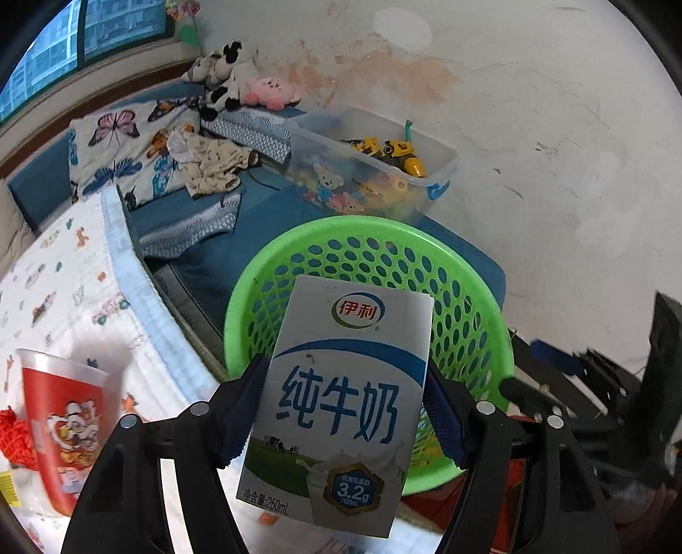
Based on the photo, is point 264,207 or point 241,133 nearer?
point 264,207

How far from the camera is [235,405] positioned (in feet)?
0.248

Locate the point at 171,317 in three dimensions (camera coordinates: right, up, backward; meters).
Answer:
(-0.145, -0.024, -0.192)

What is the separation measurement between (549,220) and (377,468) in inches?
32.29

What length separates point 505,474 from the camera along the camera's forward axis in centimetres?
4.4

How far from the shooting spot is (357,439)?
8.5cm

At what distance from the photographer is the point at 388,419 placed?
0.089 m

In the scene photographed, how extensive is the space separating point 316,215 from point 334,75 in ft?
1.760

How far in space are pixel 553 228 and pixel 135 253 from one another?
36.85 inches

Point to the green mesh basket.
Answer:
(371, 238)

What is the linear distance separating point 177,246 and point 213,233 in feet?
0.368

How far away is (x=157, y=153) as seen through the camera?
68.7 centimetres

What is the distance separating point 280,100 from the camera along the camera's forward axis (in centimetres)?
78.4

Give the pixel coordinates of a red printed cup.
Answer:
(64, 426)

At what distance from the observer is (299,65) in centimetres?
72.0

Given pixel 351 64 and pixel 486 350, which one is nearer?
pixel 486 350

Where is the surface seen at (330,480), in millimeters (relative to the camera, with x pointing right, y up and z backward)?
(-3, -68, -76)

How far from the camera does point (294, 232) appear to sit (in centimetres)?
25.1

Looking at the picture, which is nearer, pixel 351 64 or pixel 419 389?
pixel 419 389
